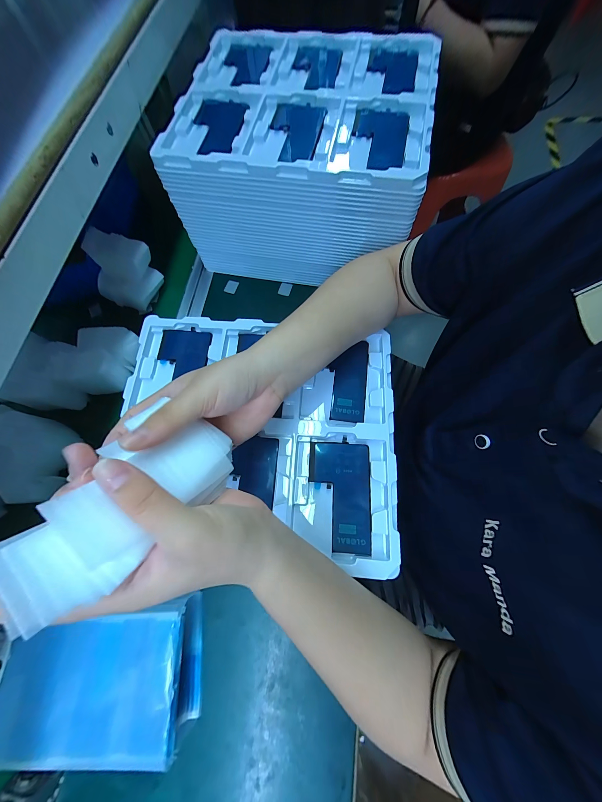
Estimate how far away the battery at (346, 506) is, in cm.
28.2
